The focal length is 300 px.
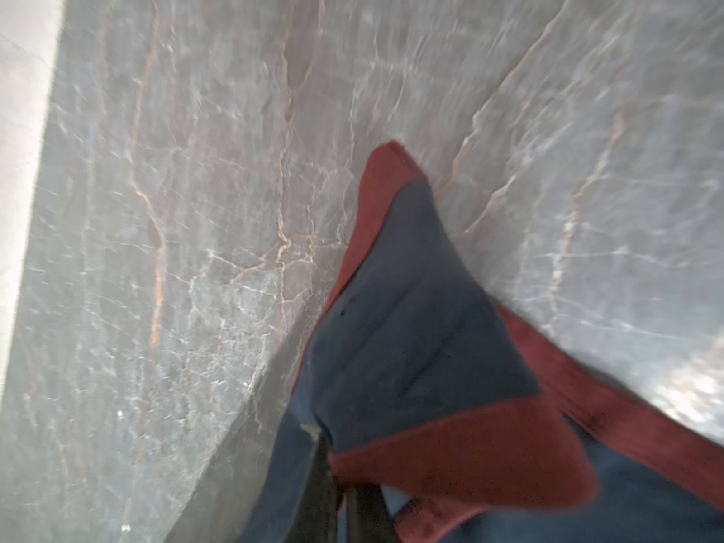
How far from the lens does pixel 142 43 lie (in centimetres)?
17.0

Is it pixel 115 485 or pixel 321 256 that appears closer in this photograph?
pixel 321 256

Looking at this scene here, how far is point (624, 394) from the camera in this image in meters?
0.113

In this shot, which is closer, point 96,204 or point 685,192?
point 685,192

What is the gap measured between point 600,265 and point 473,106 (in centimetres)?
7.0

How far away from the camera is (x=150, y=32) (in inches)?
6.55

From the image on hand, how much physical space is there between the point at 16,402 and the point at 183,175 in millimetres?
350

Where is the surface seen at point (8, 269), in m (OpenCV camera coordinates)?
(-0.336, -0.002, 0.271)

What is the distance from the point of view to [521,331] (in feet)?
0.398

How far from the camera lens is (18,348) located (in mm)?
285

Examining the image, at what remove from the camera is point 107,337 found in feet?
0.740

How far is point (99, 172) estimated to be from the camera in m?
0.200

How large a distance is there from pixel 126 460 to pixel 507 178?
33.2cm

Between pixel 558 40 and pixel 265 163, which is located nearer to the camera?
pixel 558 40

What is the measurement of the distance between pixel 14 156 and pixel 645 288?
0.411 metres

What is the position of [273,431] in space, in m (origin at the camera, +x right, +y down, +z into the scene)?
(-0.052, 0.088, 0.177)

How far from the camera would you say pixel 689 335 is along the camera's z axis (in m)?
0.105
